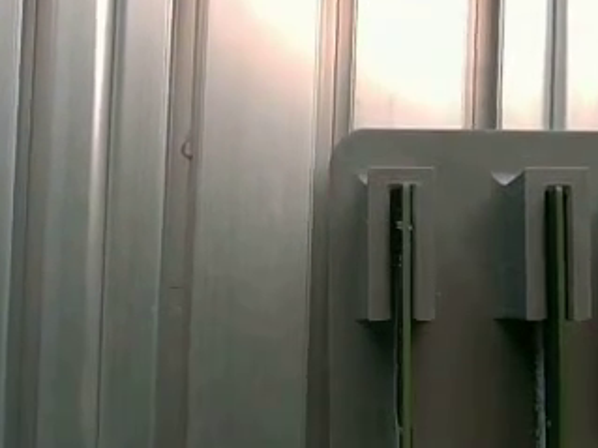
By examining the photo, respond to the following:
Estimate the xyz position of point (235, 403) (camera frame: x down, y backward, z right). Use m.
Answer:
(0.047, -0.193, -0.017)

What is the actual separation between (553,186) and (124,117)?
4.46 inches

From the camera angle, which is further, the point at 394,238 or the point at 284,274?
the point at 284,274

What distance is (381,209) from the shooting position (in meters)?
0.170

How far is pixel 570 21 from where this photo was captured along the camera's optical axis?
0.203 meters

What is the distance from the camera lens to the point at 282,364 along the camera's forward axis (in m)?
0.194

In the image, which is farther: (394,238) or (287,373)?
(287,373)

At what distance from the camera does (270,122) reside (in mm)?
203

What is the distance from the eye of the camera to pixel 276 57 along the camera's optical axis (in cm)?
20.5

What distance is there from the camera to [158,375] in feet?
0.644

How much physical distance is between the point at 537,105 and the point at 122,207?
115 millimetres

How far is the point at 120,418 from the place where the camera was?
0.195m

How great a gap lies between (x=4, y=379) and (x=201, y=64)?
99 mm

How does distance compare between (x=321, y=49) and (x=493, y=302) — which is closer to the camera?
(x=493, y=302)

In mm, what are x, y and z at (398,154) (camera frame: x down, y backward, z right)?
(-18, -194, 26)

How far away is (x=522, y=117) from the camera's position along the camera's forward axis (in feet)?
0.654

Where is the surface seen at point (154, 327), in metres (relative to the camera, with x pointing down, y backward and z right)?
(0.028, -0.198, -0.038)

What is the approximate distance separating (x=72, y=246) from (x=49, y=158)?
2.4 cm

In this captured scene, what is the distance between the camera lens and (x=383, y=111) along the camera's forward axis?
0.201 metres

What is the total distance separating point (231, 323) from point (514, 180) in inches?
3.20

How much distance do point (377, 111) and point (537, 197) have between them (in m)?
0.053
